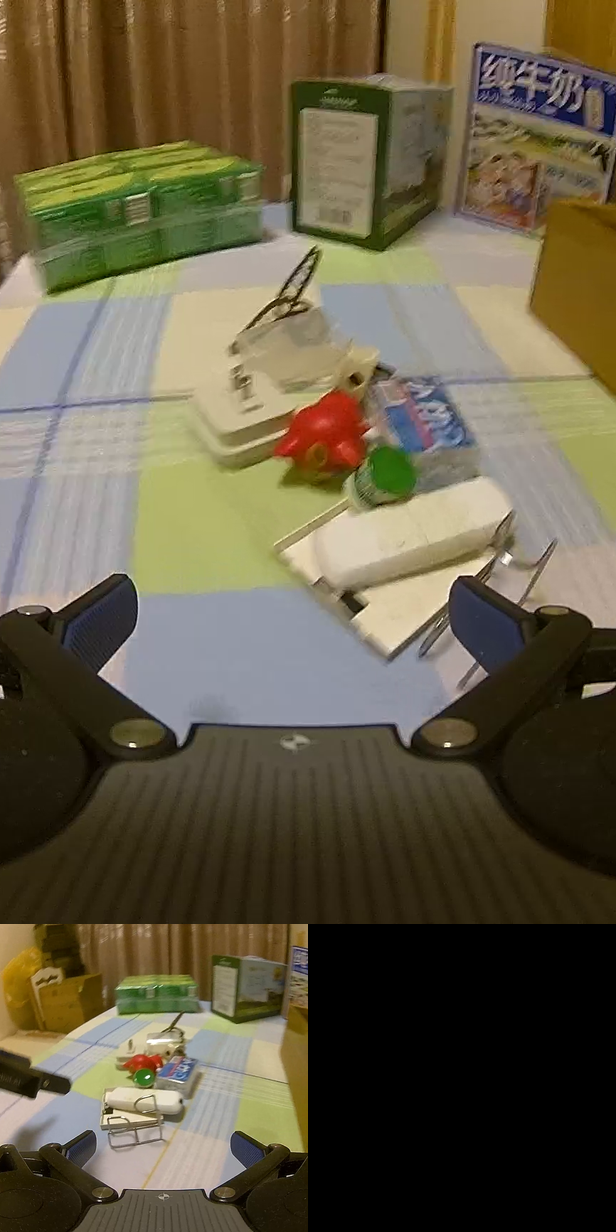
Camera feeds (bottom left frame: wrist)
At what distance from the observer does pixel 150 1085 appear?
32.1 centimetres

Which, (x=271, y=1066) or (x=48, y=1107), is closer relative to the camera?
(x=48, y=1107)

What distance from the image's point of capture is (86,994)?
1190mm

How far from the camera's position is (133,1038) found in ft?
1.710

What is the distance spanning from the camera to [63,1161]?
73mm

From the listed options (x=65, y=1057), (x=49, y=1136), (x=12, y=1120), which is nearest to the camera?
(x=49, y=1136)

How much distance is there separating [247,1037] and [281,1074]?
6.89 inches

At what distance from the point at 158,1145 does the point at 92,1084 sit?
181 millimetres

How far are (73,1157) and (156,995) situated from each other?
614mm

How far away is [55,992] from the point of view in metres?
1.193

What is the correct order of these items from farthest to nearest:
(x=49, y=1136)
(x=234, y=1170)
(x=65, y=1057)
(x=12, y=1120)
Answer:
(x=65, y=1057) → (x=12, y=1120) → (x=49, y=1136) → (x=234, y=1170)

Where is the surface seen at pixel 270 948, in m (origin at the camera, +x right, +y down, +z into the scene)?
(0.834, -0.950, 1.126)

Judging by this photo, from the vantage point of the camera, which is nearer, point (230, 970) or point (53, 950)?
point (230, 970)

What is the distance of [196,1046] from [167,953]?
1.308 metres

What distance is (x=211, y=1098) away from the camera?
0.324 metres

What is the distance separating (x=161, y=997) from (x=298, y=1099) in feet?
1.649

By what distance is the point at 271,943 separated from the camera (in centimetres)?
109.4

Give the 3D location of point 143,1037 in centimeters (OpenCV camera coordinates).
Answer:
(-2.7, -10.4, 52.7)

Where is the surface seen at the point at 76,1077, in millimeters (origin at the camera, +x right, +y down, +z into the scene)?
(-153, -2, 395)

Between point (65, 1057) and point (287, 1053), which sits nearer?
point (287, 1053)

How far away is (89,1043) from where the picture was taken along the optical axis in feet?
1.697

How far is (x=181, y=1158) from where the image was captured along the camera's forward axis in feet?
0.773

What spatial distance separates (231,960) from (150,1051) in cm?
36.2
